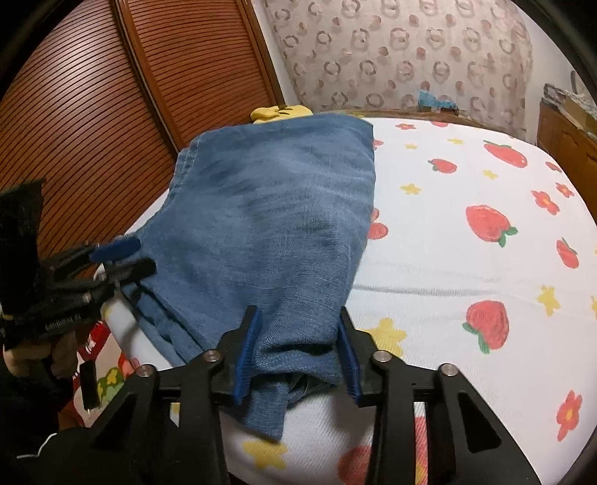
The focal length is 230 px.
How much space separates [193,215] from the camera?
0.735ft

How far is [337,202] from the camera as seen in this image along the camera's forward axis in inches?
6.75

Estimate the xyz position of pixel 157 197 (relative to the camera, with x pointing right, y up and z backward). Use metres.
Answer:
(-0.543, 0.221, -0.764)

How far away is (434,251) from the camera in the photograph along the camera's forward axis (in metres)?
0.16

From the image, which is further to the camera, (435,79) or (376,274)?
(435,79)

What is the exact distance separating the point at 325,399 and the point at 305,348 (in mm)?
34

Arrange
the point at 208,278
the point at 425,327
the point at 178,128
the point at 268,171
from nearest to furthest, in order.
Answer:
the point at 425,327 < the point at 208,278 < the point at 268,171 < the point at 178,128

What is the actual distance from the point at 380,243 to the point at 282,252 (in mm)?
78

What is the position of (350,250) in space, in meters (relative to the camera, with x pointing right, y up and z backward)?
(0.035, 0.003, -0.148)

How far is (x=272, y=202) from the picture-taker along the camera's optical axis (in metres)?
0.19

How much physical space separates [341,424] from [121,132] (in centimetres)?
94.3

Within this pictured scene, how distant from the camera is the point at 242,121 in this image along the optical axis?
99.0cm

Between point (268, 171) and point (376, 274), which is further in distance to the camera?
point (268, 171)

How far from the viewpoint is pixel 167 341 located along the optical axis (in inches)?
5.91

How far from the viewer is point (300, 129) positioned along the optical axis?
0.812ft

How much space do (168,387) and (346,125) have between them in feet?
0.95

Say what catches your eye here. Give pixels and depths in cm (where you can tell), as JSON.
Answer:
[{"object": "bed sheet", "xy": [466, 243], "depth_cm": 15.2}, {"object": "slatted wooden panels", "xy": [93, 112]}, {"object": "jeans", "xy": [276, 224], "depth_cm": 17.4}]

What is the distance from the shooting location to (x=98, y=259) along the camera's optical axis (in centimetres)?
17.7
